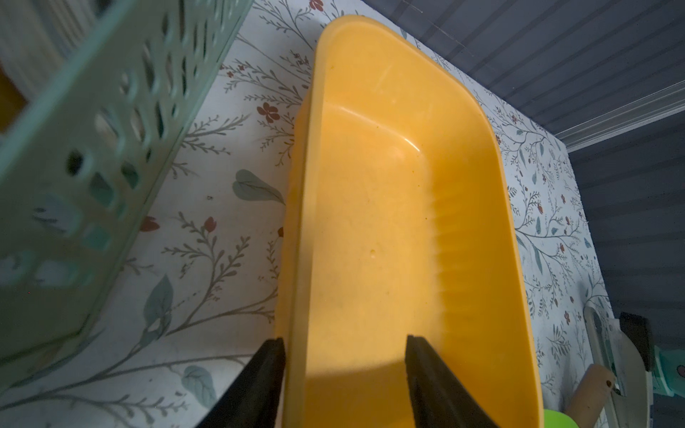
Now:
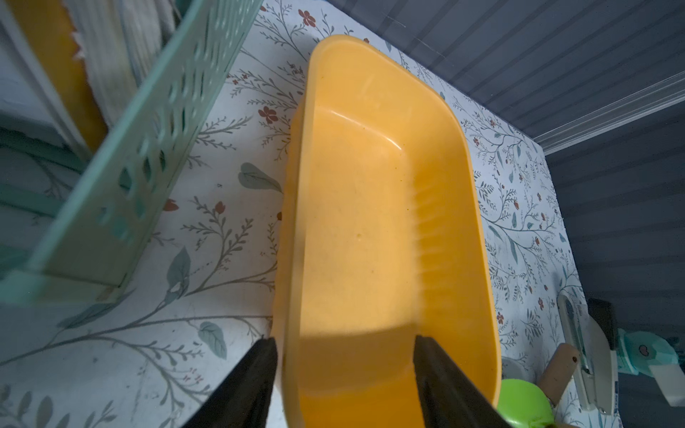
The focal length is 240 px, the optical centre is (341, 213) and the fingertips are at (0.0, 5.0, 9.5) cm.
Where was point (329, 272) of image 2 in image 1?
[339, 296]
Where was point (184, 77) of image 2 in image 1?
[151, 66]
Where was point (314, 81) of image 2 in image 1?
[323, 72]
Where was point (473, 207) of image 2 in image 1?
[507, 220]
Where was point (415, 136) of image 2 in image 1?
[436, 136]
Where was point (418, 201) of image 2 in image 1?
[438, 210]
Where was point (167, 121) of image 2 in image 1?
[130, 125]
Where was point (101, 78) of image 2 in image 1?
[13, 55]
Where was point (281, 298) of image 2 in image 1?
[282, 327]
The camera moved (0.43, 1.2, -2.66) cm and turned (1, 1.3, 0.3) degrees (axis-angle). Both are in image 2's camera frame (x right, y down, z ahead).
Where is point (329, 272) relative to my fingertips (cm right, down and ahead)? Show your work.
Same point in image 1: (339, 296)
Lens distortion: small
Without the rotation = (339, 296) rotated by (-1, -1.3, -0.3) degrees = (334, 301)
Shift in y = 301 − 272 = 29 px
Pixels from centre = 301 − 213 = 88 px
Depth = (focal length × move down − pixels from centre × move ahead) ÷ shift = (240 × 1.2 − 88 × (-2.66)) ÷ 29 = (288 − (-234.08)) ÷ 29 = 522.08 ÷ 29 = 18.0 cm
Right of the camera ≈ -0.9 cm
Down from the camera ≈ 4.1 cm
Offset = (right, down, depth) − fingertips = (-0.9, 4.1, 18.0) − (0.0, 5.0, 9.5) = (-0.9, -0.9, 8.5) cm
Between the fingers? no
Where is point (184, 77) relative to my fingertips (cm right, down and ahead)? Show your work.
Same point in image 1: (151, 66)
Lens distortion: small
Without the rotation = (151, 66) rotated by (-1, -1.3, -0.3) degrees = (143, 70)
Shift in x = 143 − 184 = -41 px
Pixels from centre = 143 − 341 = -198 px
Depth = (focal length × move right − pixels from centre × move ahead) ÷ shift = (240 × 0.43 − (-198) × (-2.66)) ÷ (-41) = (103.2 − 526.68) ÷ (-41) = -423.48 ÷ (-41) = 10.3 cm
Right of the camera ≈ -6.7 cm
Down from the camera ≈ -5.5 cm
Offset = (right, down, depth) − fingertips = (-6.7, -5.5, 10.3) − (0.0, 5.0, 9.5) = (-6.7, -10.5, 0.8) cm
Between the fingers? no
